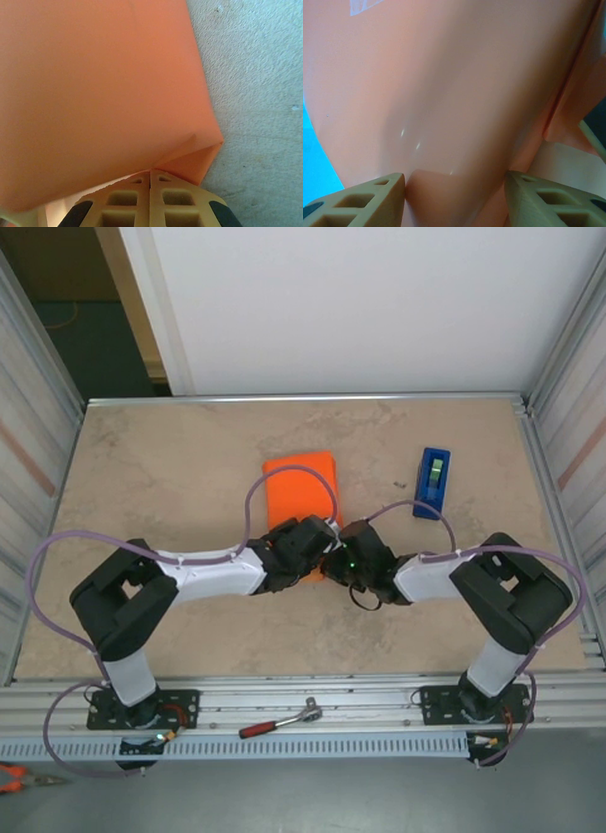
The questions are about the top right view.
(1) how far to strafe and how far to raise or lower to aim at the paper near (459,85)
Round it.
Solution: right by 0 cm; up by 5 cm
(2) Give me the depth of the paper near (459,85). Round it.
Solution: around 8 cm
